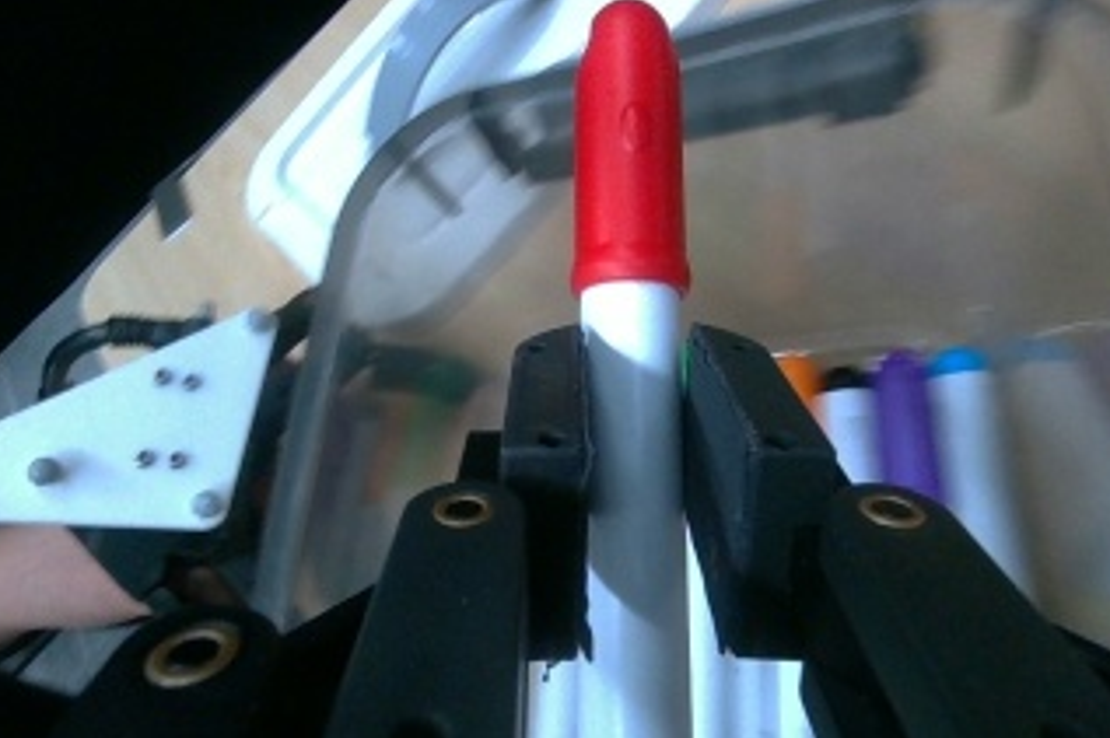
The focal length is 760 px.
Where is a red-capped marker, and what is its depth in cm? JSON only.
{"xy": [628, 166], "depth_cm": 10.7}
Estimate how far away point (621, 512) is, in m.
0.093
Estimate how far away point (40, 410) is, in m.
0.183
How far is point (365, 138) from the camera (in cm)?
38.4
